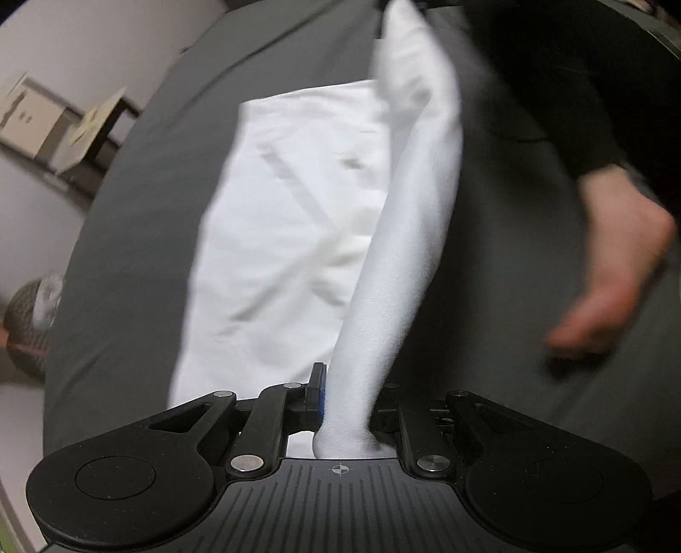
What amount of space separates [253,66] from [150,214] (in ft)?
1.058

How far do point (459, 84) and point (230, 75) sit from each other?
0.411m

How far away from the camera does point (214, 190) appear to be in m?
0.363

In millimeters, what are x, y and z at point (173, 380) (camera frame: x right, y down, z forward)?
(-174, 93, 307)

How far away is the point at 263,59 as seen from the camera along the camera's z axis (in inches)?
17.69

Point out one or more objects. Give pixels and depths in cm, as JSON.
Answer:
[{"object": "white garment", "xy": [396, 264], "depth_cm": 10.8}]

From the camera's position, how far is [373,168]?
0.292 metres

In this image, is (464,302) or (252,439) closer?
(252,439)

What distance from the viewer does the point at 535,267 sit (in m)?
0.222

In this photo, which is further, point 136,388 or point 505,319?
point 136,388

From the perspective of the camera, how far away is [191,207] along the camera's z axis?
0.369 meters

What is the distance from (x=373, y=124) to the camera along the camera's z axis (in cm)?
31.2

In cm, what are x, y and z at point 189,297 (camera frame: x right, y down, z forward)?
(-15.9, 0.1, 32.7)

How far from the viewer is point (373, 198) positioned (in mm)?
283

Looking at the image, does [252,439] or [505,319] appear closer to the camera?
[252,439]

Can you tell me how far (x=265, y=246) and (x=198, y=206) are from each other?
132 mm

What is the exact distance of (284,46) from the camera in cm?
44.8

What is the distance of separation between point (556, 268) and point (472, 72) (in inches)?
10.48
